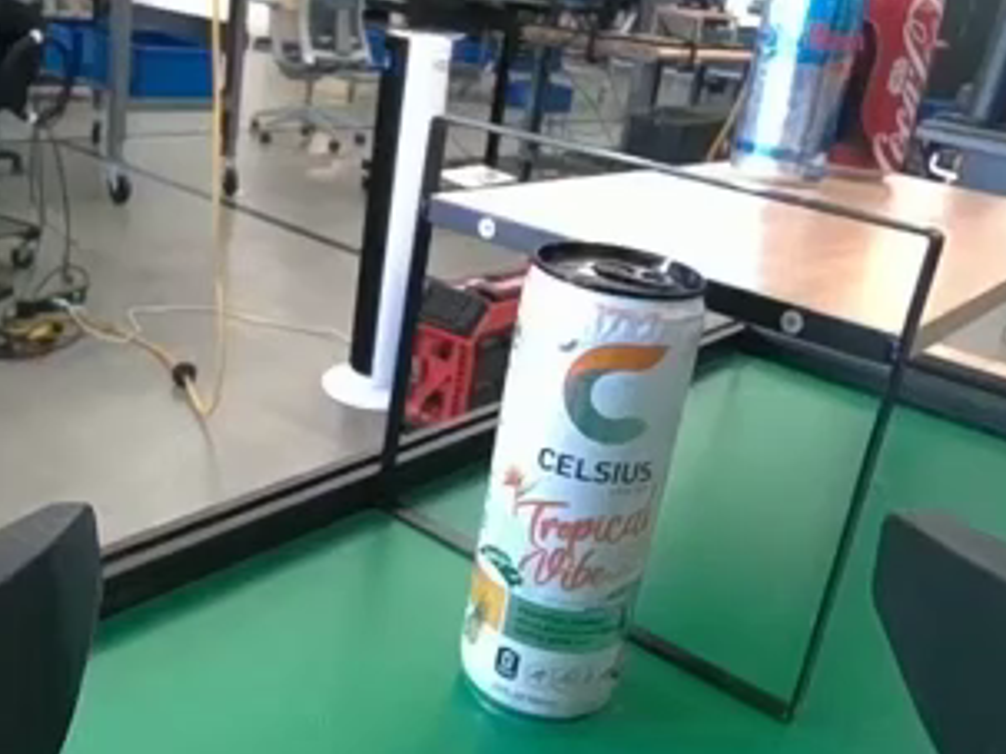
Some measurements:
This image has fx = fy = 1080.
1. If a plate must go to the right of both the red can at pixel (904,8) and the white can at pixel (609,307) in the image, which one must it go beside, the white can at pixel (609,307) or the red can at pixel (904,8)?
the red can
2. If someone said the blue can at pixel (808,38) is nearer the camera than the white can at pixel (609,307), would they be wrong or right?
wrong
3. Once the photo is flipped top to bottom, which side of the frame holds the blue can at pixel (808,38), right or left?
right
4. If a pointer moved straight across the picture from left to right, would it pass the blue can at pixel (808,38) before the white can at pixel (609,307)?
no
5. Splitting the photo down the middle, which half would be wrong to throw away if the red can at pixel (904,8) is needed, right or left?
right
